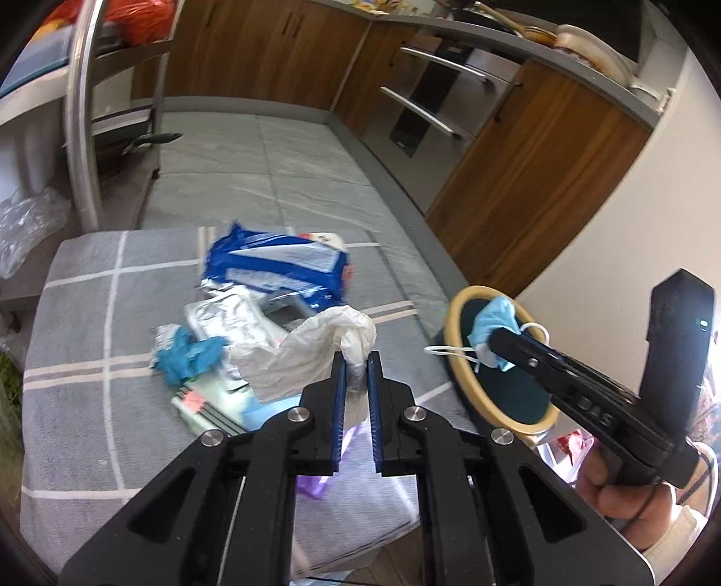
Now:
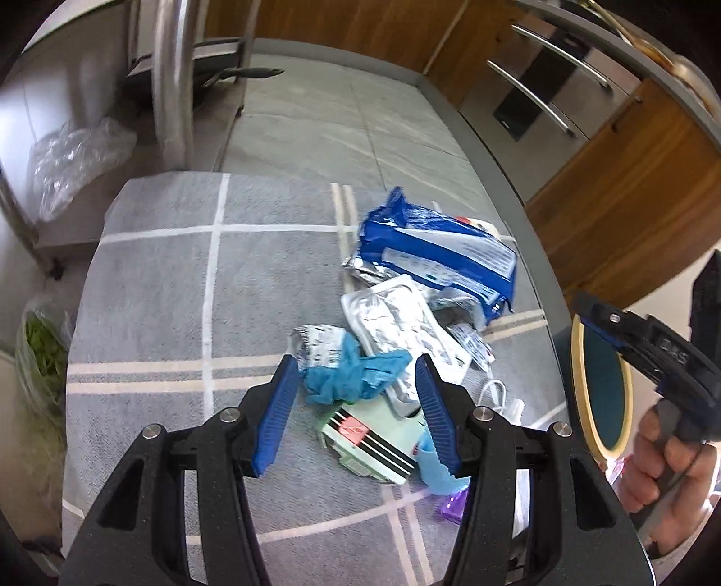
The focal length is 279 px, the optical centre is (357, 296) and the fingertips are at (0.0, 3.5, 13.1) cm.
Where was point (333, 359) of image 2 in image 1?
[169, 344]
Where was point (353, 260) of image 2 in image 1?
[204, 281]
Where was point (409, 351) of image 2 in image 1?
[228, 338]
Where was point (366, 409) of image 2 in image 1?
[204, 384]
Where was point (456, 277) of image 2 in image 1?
[286, 281]
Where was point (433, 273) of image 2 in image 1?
[269, 282]
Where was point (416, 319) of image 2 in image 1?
[244, 316]
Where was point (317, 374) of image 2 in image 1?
[161, 356]
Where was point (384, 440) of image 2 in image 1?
[215, 409]
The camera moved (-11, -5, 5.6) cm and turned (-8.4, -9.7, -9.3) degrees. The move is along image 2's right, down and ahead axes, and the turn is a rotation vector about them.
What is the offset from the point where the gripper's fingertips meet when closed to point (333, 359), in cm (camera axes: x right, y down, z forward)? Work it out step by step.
Match in image 1: (169, 344)
Lens distortion: too large to triangulate
Depth by eye ≈ 16.0 cm
Right of the camera = (x − centre x) × depth / focal length = (333 − 357) × 16.0 / 279 = -1.4 cm
Down from the camera = (y − centre y) × depth / focal length = (359 − 296) × 16.0 / 279 = 3.6 cm
Offset = (right, down, depth) − fingertips = (-1.4, 3.6, 16.0) − (0.0, 3.5, 13.1) = (-1.4, 0.1, 2.9) cm
Between the fingers? no
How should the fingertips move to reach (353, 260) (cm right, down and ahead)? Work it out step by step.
Match in image 1: (204, 281)
Lens distortion: too large to triangulate
Depth by eye ≈ 23.5 cm
Right of the camera = (x − centre x) × depth / focal length = (353 − 357) × 23.5 / 279 = -0.3 cm
Down from the camera = (y − centre y) × depth / focal length = (260 − 296) × 23.5 / 279 = -3.0 cm
Offset = (right, down, depth) − fingertips = (-0.3, -3.0, 23.5) − (0.0, 3.5, 13.1) = (-0.3, -6.5, 10.4) cm
Between the fingers? no
